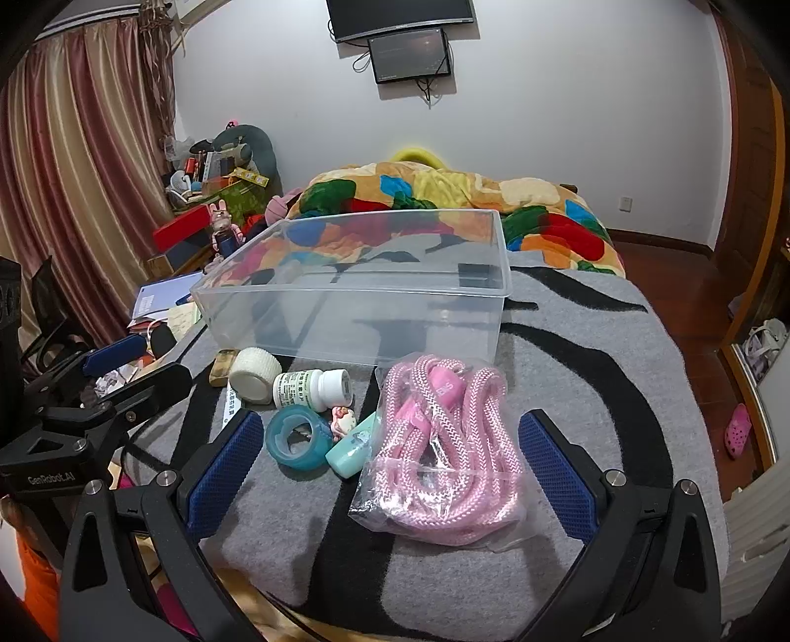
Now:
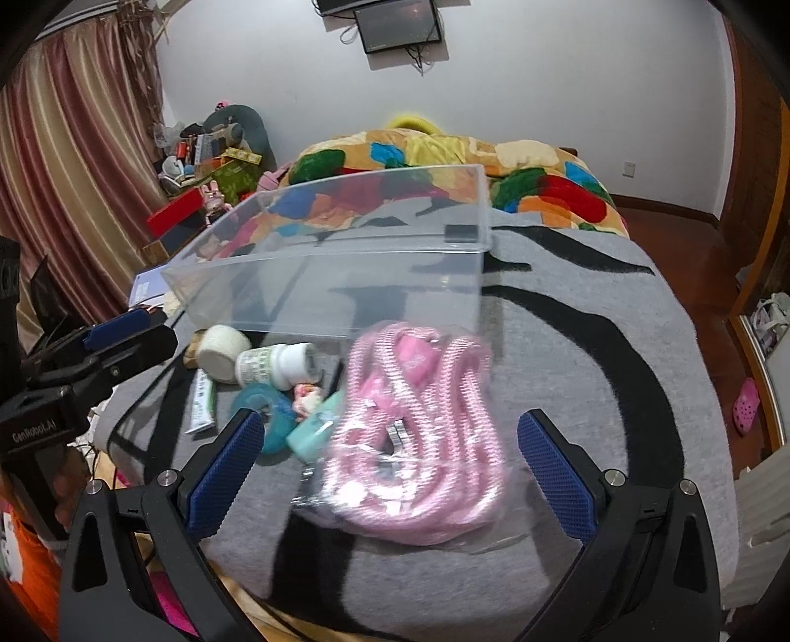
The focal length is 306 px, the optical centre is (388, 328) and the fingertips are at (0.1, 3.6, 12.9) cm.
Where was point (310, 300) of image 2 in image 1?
[335, 330]
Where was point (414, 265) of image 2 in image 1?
[435, 303]
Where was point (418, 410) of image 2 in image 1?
[452, 429]
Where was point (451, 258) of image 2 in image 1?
[470, 299]
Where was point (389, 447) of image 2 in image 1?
[426, 461]
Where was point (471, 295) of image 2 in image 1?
[488, 332]
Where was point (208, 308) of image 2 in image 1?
[229, 329]
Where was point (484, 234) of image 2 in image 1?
[507, 281]
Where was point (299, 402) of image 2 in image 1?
[336, 423]
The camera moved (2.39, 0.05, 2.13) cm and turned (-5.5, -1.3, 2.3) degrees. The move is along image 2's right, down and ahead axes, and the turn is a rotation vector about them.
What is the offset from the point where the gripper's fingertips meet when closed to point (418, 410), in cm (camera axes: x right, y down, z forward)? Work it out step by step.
In image 1: (452, 429)
Lens distortion: too large to triangulate
Depth: about 12.7 cm
Right of the camera = (x - centre x) * depth / focal length = (418 - 388) * 12.7 / 306 = 1.2 cm
Down from the camera = (y - centre y) * depth / focal length = (410 - 328) * 12.7 / 306 = 3.4 cm
From the fingertips = (right, down, depth) - fingertips = (1.2, 3.4, 12.7) - (0.1, 3.6, 12.9) = (1.1, -0.2, -0.2) cm
Between the fingers? yes
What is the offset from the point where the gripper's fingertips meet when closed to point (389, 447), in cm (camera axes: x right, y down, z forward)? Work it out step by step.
In image 1: (426, 461)
Lens distortion: too large to triangulate
Depth: about 12.3 cm
Right of the camera: about 0.1 cm
Down from the camera: about 5.1 cm
From the fingertips = (right, down, depth) - fingertips = (0.1, 5.1, 12.3) - (0.1, 3.6, 12.9) = (0.0, 1.5, -0.6) cm
Between the fingers? maybe
